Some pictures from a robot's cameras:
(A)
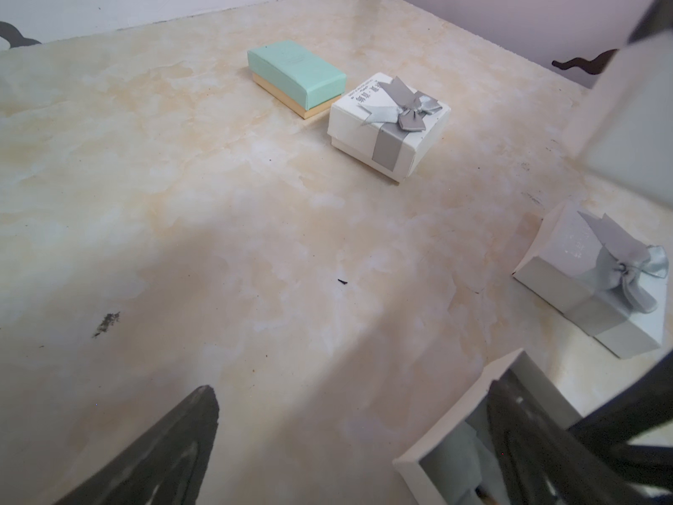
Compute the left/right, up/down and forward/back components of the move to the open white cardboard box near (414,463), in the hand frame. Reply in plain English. 0.026 m to the right, 0.037 m down and 0.001 m forward in the hand's frame.
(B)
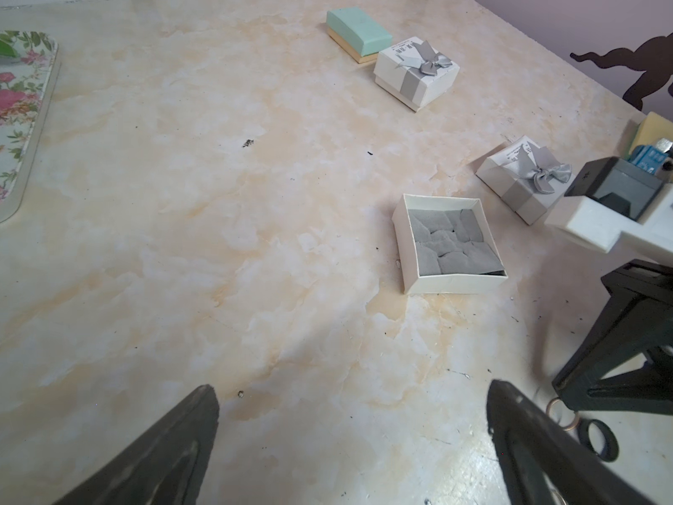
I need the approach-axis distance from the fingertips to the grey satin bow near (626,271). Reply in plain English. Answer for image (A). The grey satin bow near (626,271): 0.087 m.
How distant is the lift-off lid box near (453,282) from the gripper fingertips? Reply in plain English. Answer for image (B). roughly 0.150 m
